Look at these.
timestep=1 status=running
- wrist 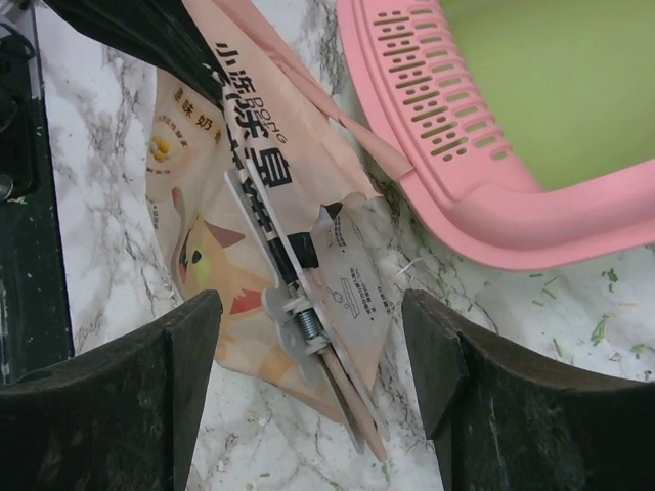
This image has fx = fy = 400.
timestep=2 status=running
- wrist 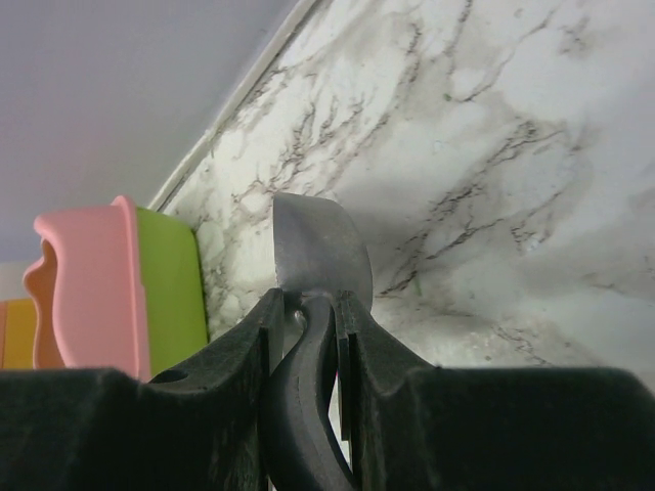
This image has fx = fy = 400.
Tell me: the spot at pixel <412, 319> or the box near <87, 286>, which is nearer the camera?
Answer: The spot at pixel <412, 319>
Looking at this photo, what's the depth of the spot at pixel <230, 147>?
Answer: 431 mm
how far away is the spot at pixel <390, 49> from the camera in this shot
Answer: 257 mm
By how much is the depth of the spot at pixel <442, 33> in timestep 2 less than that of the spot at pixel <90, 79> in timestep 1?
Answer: 199 mm
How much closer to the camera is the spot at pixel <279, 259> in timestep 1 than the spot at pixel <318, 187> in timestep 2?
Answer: 131 mm
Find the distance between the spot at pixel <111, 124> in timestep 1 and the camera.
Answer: 406 mm
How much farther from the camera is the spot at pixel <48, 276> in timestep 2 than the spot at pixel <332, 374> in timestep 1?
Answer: 371 mm
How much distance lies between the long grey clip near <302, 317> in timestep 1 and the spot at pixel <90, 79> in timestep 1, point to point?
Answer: 410 mm
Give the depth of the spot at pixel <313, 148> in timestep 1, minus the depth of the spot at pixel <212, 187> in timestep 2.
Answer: -235 mm
